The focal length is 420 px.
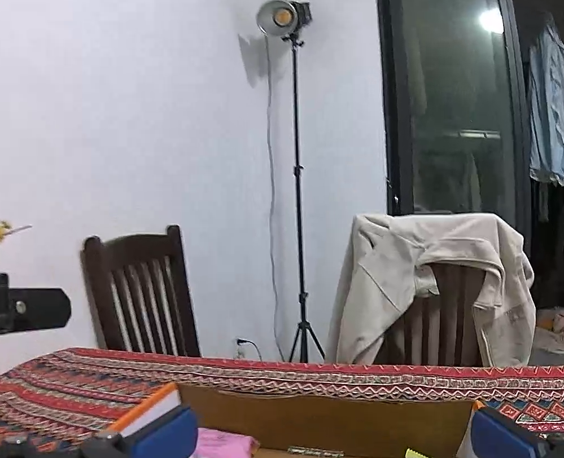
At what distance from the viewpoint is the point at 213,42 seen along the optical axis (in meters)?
1.556

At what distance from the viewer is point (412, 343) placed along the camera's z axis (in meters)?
1.138

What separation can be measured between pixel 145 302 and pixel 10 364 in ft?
1.474

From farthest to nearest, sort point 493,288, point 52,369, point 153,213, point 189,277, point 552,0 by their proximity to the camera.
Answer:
point 552,0 > point 189,277 > point 153,213 > point 493,288 > point 52,369

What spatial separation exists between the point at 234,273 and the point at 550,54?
2.254 m

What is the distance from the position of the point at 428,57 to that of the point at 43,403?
2073 millimetres

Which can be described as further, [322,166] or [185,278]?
[322,166]

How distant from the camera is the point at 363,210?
188.0 centimetres

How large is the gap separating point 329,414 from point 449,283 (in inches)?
32.64

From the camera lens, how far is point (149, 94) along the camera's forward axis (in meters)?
1.184

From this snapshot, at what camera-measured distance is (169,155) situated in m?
1.280

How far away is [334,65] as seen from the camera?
186.6 cm

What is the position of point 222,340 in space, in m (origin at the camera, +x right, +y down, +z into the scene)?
(-0.225, 0.406, 1.510)

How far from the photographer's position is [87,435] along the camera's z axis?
44.2 cm

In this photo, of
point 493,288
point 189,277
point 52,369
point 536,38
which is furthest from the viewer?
point 536,38

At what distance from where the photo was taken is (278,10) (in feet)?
5.568

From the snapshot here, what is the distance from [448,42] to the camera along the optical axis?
1.861 meters

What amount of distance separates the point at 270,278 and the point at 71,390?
133.8 centimetres

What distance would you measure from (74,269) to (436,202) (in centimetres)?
164.3

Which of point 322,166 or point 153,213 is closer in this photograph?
point 153,213

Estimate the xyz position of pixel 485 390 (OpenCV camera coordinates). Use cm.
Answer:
(27.8, 21.4, 49.4)

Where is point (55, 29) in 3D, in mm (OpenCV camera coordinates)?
(-544, -499, 811)

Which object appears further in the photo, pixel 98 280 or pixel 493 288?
pixel 493 288
